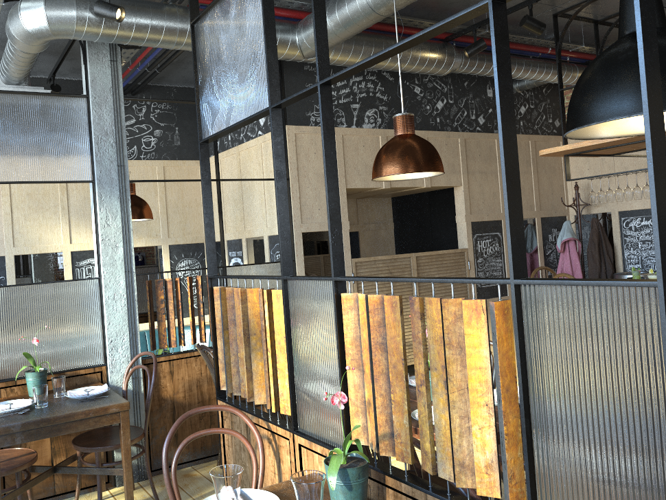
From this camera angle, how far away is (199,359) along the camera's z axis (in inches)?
174

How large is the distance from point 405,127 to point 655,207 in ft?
6.56

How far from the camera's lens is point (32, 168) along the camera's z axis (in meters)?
3.81

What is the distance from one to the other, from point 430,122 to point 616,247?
7.88 ft

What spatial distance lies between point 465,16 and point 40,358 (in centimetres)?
344

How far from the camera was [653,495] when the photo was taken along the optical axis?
1.25 metres

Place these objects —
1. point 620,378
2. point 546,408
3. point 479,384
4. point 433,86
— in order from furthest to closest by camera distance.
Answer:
1. point 433,86
2. point 479,384
3. point 546,408
4. point 620,378

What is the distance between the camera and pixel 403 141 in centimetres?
303

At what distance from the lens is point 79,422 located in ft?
10.6

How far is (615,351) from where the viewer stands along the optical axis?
4.22ft

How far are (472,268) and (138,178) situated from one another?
343 centimetres

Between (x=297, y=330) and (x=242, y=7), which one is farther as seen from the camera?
(x=242, y=7)

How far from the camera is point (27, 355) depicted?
11.8ft

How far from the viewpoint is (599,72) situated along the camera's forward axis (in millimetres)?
2055

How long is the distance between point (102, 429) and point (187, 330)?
2104mm

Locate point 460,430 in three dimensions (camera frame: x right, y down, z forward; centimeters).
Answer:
(33, 48, 165)

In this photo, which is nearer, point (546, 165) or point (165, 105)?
point (165, 105)

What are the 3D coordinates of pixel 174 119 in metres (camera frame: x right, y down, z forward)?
(-1.66, -1.37, 6.19)

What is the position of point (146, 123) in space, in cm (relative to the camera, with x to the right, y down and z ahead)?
(-191, -129, 602)

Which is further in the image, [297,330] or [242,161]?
[242,161]

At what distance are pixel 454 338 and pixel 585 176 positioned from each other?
18.7ft

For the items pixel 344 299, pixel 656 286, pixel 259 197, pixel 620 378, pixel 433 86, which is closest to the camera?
pixel 656 286

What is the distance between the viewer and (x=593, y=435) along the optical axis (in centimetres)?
134
